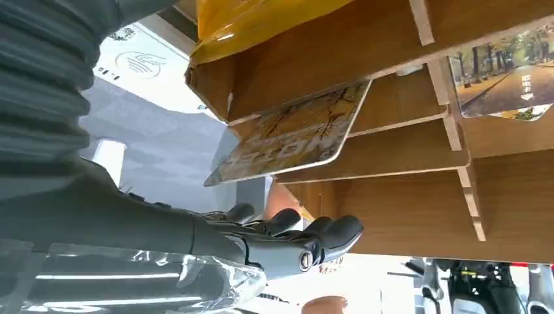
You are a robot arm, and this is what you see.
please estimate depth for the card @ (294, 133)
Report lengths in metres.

0.098 metres

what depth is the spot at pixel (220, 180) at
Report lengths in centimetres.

9.8 centimetres

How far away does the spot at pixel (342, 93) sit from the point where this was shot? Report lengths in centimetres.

10.6 centimetres

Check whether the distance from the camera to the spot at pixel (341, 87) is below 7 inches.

yes

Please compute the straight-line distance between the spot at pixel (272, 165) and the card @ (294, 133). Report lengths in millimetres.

18 millimetres

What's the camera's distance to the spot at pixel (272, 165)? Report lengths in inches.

3.4 inches

